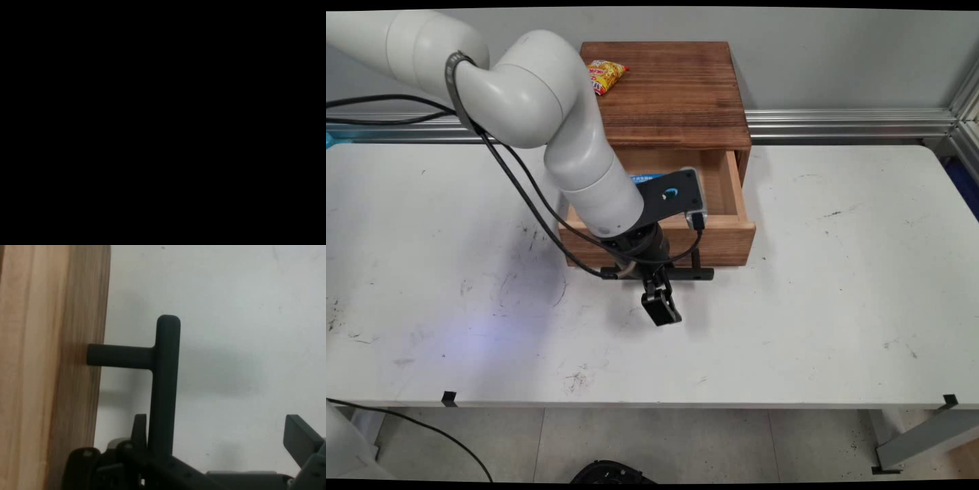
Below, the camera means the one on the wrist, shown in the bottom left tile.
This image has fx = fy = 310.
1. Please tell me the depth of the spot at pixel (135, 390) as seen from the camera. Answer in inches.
roughly 10.1 inches
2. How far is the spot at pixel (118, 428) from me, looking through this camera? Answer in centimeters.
roughly 25.4 centimeters
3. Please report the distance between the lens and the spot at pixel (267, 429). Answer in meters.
roughly 0.258 meters
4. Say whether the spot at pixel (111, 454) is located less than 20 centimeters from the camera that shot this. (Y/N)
Y
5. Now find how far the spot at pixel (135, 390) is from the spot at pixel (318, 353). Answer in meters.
roughly 0.159 meters
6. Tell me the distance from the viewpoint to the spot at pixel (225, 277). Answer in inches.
roughly 10.6 inches
